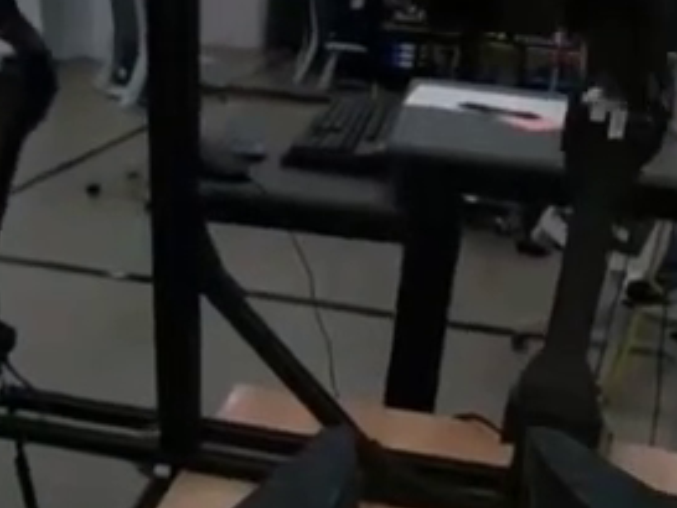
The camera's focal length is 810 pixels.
Let me know the depth of pixel (162, 60). Reply in plain English. Answer: The picture puts pixel (162, 60) at a depth of 69 centimetres.
Which one is farther, camera-wise: pixel (147, 380) or pixel (539, 449)? Reply in plain English. Answer: Looking at pixel (147, 380) and pixel (539, 449), the one further back is pixel (147, 380).
i need the depth for pixel (11, 278)
Reply in plain English. Answer: Along the camera's viewing axis, pixel (11, 278) is 310 centimetres out.
How far away does pixel (591, 209) sit from the point where this was shot? Reply in plain English. Answer: The camera sees pixel (591, 209) at a depth of 72 centimetres.
Pixel (125, 263) — depth? Reply in plain English. Answer: From the lens, pixel (125, 263) is about 331 centimetres away.
distance from camera to pixel (365, 147)? Reply in plain English. Answer: The camera is separated from pixel (365, 147) by 125 centimetres.
